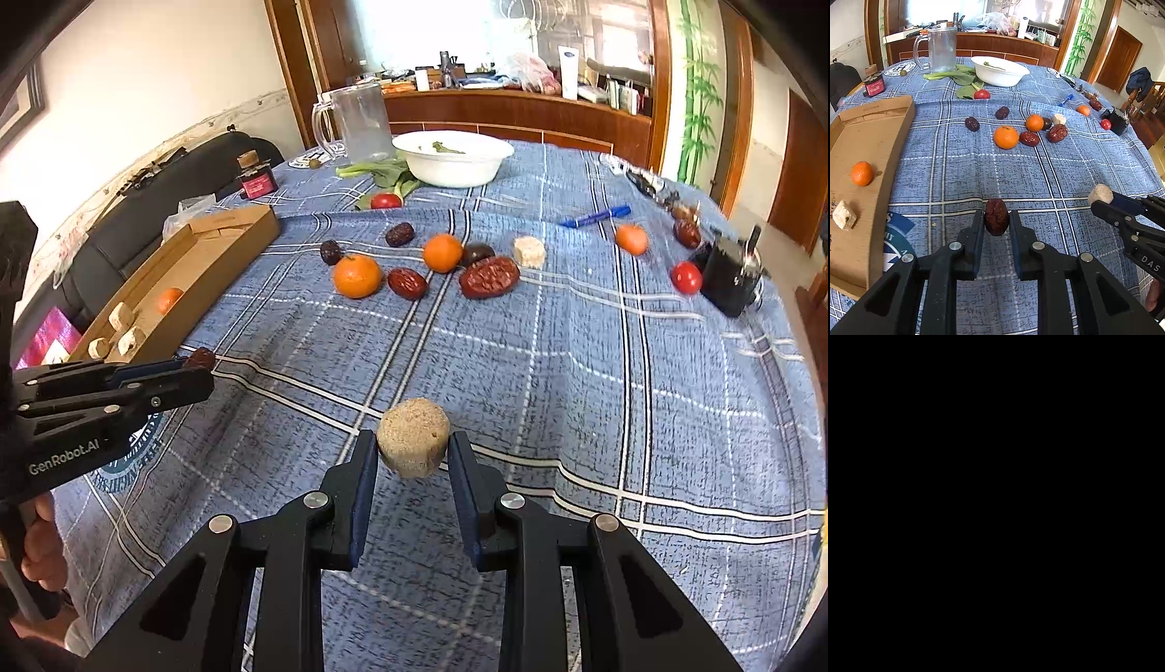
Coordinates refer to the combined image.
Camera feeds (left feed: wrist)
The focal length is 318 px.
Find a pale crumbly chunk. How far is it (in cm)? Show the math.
Position in the image: (412, 437)
Endpoints: (403, 401), (428, 476)
Size in the image = sqrt((428 - 403)^2 + (476 - 401)^2) = 79 px
Physical size: about 3.0 cm
Depth = focal length * physical size / size in the image = 318 * 3.0 / 79 = 12.1 cm
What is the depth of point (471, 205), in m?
0.316
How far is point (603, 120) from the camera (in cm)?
53.9
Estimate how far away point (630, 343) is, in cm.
17.8
